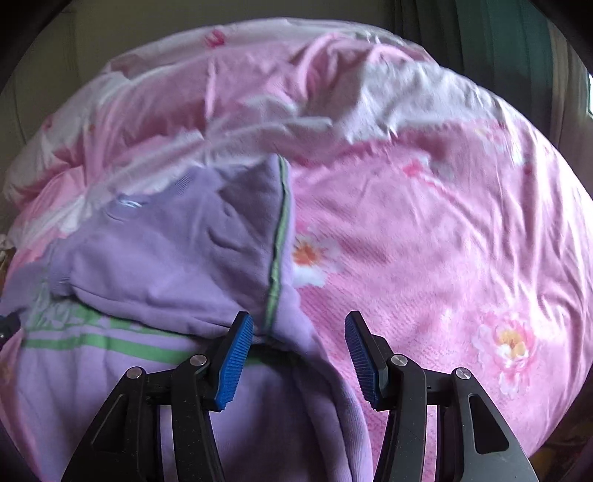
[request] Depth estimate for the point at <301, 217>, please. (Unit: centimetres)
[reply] about 20.2 cm
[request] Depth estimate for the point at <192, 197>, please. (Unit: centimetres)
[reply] about 21.6 cm
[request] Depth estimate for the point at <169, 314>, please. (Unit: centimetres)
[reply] about 14.1 cm
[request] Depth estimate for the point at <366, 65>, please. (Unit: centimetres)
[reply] about 21.9 cm
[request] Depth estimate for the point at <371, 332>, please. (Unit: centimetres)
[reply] about 14.1 cm
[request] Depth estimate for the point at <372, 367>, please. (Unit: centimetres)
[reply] about 7.2 cm
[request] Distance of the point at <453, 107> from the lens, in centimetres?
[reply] about 22.3 cm
